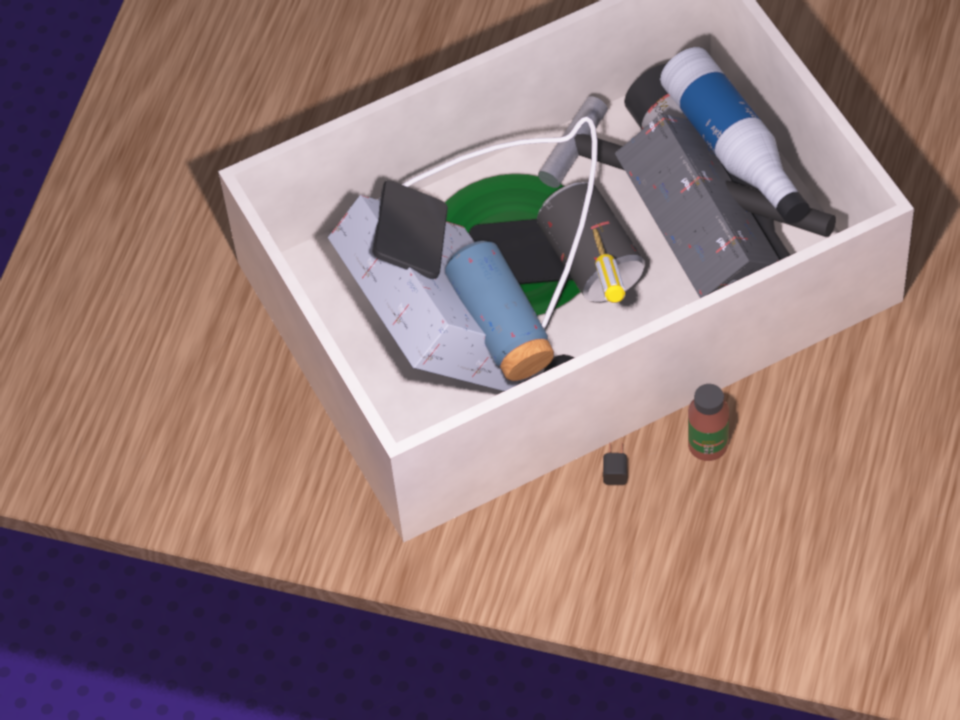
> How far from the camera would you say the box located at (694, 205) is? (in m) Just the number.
3.11
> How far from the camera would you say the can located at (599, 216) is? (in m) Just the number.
3.12
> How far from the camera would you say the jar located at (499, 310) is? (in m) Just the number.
2.98
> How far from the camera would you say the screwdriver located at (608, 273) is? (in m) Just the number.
3.01
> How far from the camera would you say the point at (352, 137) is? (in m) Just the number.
3.15
